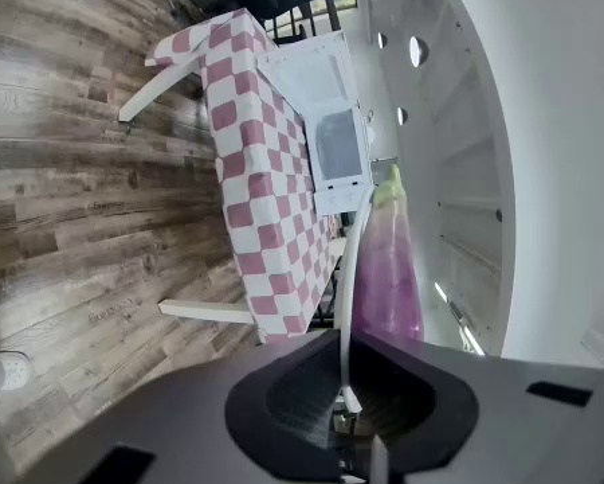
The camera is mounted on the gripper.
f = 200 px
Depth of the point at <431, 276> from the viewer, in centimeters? 557.8 centimeters
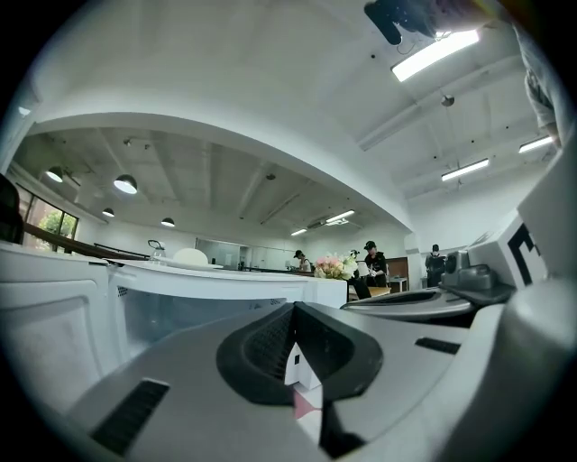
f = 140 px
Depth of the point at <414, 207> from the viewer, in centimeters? 330.6 centimeters
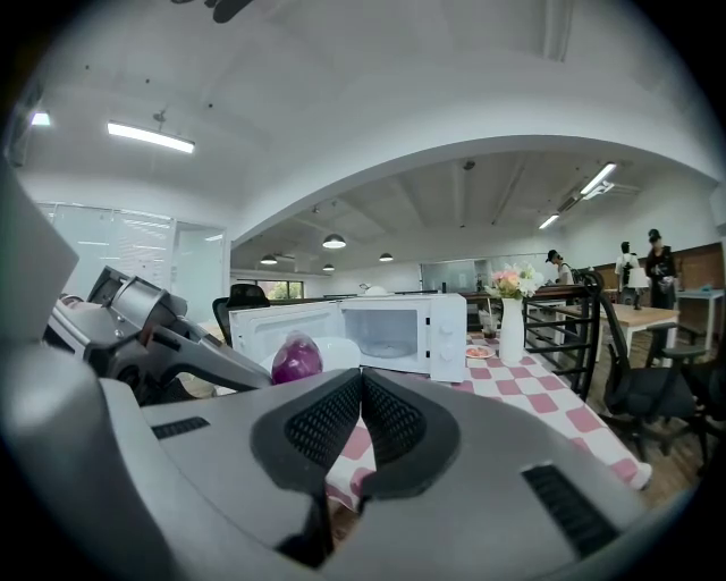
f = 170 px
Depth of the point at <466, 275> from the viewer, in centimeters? 477.8 centimeters
